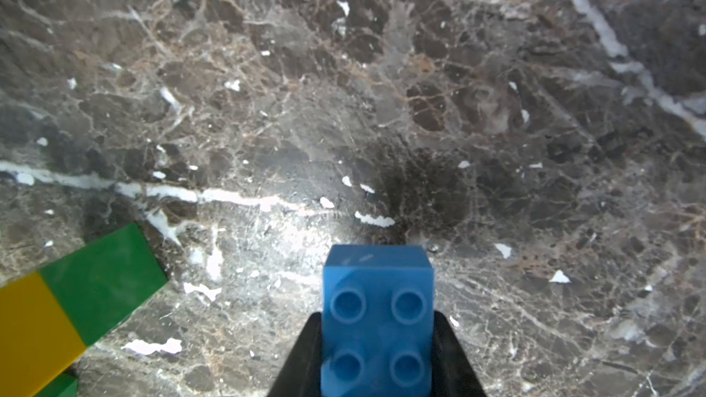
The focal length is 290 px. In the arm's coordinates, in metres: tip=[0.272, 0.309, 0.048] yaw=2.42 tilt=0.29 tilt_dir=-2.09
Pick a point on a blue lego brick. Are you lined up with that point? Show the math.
Blue lego brick: pixel (377, 324)
Spot straight below the gripper: (375, 326)
Gap right in the image ≈ 0.001 m
Gap up in the image ≈ 0.010 m
Image right, in the arm's axes = (cos(yaw), sin(yaw)) = (cos(2.42), sin(2.42)) = (-0.751, 0.661)
Image up, in the arm's axes = (-sin(yaw), cos(yaw)) = (-0.661, -0.751)
Move = gap right × image right + gap up × image up = 0.001 × (-0.751, 0.661) + 0.010 × (-0.661, -0.751) = (-0.007, -0.007) m
Goal = tip + move = (0.272, 0.309) + (-0.007, -0.007) = (0.265, 0.302) m
Distance to move = √((-0.007)² + (-0.007)²) = 0.010 m
Lined up (within 0.02 m)? 0.010 < 0.02, so yes
